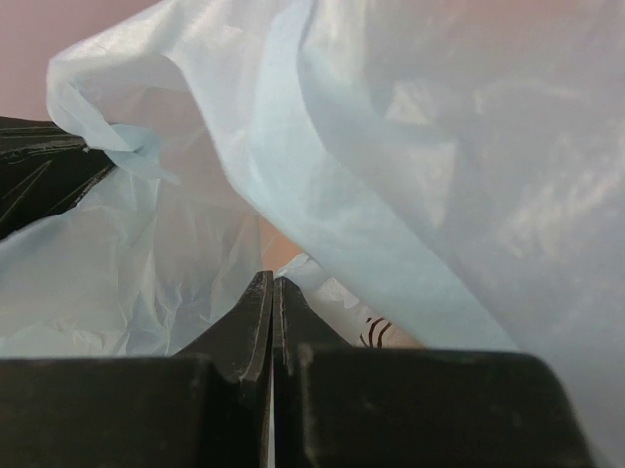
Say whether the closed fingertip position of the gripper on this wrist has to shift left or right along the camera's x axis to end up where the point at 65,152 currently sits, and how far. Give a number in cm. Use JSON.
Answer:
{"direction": "left", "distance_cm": 10.0}

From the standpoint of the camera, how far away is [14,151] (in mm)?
174

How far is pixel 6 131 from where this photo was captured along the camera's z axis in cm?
17.9

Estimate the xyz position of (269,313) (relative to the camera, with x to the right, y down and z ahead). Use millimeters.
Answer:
(-11, 20, 103)

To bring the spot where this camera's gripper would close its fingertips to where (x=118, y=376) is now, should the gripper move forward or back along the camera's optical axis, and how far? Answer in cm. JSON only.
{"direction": "back", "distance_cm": 11.7}

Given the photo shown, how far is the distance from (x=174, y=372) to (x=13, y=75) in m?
0.593

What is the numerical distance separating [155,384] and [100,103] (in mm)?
181

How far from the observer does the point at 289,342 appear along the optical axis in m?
0.083

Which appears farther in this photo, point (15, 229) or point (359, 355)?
point (15, 229)

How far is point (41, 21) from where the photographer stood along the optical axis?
438mm

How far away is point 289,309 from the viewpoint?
103 millimetres

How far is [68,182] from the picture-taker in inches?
7.82

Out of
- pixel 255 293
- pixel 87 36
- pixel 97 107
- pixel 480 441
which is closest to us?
pixel 480 441

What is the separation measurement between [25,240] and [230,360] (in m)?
0.147

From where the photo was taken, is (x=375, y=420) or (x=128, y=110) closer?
(x=375, y=420)

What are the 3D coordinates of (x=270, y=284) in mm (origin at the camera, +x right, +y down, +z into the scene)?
(-13, 15, 126)

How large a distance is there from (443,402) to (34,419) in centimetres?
3.1

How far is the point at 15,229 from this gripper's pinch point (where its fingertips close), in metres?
0.145

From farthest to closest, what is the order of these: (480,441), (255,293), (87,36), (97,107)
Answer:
(87,36) → (97,107) → (255,293) → (480,441)

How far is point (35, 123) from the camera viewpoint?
0.616 feet

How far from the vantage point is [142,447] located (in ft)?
0.095

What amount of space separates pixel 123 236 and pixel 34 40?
1.317 ft

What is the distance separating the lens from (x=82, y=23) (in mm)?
456

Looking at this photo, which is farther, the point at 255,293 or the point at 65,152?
the point at 65,152

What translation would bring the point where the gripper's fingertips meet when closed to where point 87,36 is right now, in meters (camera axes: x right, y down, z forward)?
(-0.249, -0.249, 0.316)

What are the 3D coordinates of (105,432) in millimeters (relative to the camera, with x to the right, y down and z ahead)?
(-15, 15, 29)
